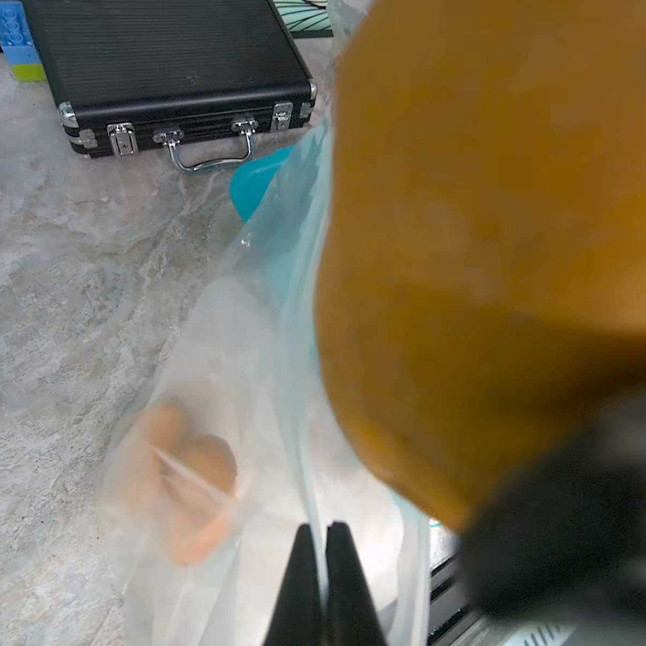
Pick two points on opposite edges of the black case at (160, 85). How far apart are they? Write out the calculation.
True size ≈ 29.4 cm
Endpoints: (50, 85), (315, 85)
Apparent size = 315 - 50 = 265 px
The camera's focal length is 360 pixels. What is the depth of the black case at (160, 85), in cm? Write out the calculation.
Distance = focal length × true size / apparent size = 360 × 29.4 / 265 = 39.9 cm
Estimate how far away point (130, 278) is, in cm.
39.3
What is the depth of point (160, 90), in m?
0.399
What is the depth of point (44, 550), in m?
0.306
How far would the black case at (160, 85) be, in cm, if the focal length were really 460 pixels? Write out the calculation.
Distance = focal length × true size / apparent size = 460 × 29.4 / 265 = 51.0 cm
